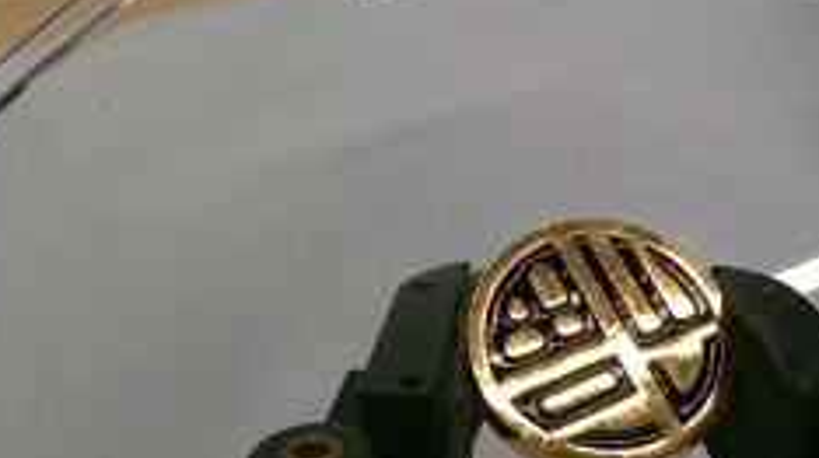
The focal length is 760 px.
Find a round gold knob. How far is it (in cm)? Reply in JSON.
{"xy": [593, 333], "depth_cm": 9.3}
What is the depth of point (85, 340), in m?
0.212
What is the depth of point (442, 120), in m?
0.263
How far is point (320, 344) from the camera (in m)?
0.217
